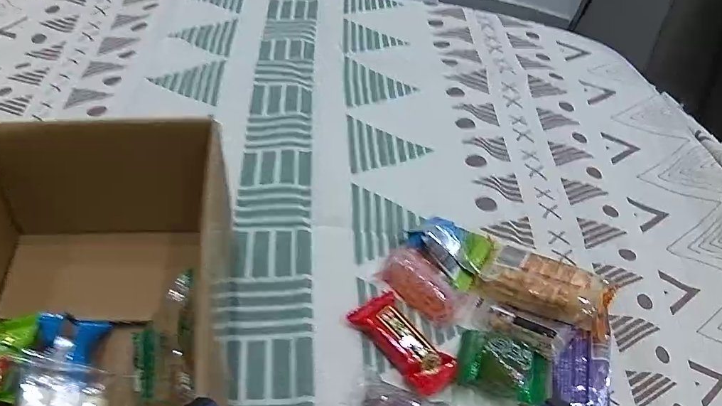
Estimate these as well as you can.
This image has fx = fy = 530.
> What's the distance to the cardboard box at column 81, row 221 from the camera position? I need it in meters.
0.308 meters
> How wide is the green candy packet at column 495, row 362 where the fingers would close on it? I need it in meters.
0.036 meters
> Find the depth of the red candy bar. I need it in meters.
0.316 meters
